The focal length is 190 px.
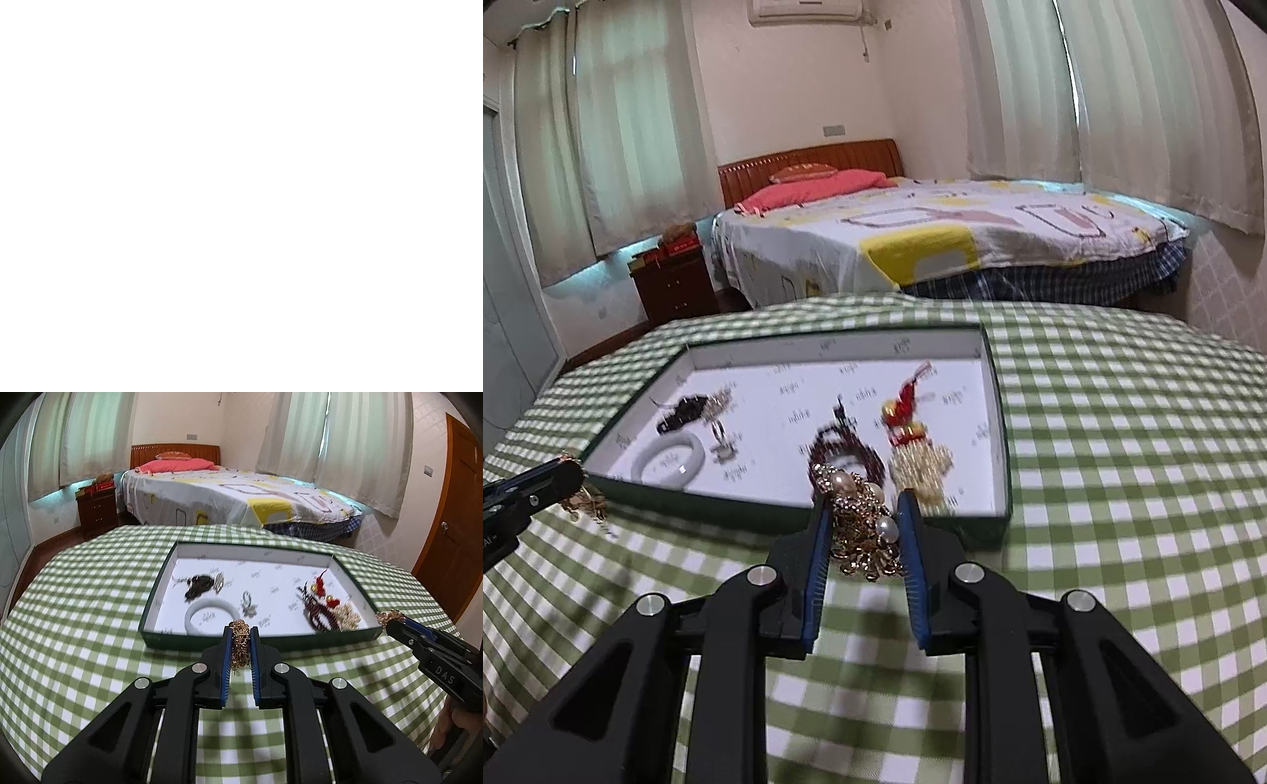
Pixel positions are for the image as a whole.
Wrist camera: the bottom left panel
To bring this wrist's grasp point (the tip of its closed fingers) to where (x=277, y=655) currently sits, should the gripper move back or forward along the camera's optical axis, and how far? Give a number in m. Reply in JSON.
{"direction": "back", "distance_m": 0.038}

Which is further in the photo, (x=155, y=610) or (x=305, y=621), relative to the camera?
(x=305, y=621)

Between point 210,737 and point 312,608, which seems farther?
point 312,608

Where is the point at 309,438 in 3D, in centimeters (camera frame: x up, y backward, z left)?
(149.0, -132.6, -68.2)

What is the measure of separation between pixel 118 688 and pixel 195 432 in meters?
3.004

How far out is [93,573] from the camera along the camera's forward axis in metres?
0.276

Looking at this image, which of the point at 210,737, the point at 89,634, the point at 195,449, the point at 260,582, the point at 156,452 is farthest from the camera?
the point at 195,449

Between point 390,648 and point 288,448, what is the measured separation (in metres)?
2.068

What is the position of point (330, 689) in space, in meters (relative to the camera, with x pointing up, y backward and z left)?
(-0.042, -0.062, -0.037)

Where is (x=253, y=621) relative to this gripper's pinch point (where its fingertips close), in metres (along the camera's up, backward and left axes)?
(-0.011, -0.112, -0.016)

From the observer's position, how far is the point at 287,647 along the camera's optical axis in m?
0.203

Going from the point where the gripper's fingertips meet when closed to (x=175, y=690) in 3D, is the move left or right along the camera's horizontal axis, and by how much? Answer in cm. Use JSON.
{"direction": "left", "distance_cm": 2.6}

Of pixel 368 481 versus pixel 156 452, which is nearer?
pixel 368 481

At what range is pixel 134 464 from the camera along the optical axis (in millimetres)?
1604

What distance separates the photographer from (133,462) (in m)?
1.588

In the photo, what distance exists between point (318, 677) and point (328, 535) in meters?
1.117

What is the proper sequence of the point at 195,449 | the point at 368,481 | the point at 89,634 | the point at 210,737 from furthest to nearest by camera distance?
the point at 195,449, the point at 368,481, the point at 89,634, the point at 210,737

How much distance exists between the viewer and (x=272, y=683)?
7.2 centimetres

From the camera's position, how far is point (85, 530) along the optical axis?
1.395 metres

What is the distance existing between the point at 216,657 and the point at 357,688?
195mm

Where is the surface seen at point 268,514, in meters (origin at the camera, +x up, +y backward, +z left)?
(0.245, -0.592, -0.092)

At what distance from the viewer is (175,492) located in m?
0.795

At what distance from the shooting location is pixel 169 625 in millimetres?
218

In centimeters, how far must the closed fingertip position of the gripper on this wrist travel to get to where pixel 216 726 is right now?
9.5

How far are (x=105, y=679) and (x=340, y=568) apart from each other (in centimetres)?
42.9

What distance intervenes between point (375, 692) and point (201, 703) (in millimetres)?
229

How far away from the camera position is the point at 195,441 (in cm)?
202.6
